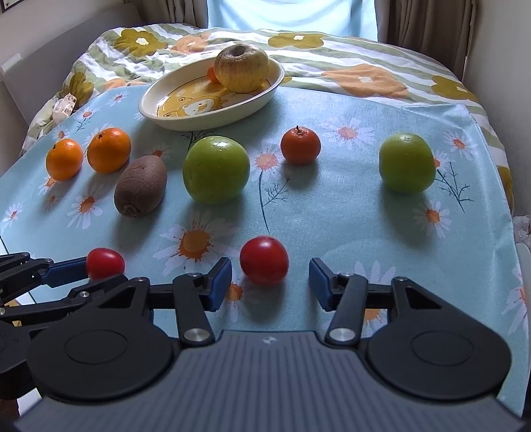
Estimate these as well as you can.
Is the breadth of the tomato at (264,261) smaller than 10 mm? no
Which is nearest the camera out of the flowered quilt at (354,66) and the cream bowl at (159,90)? the cream bowl
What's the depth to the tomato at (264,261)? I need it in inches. 5.8 in
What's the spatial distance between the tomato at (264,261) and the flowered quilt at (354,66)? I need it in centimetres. 86.9 cm
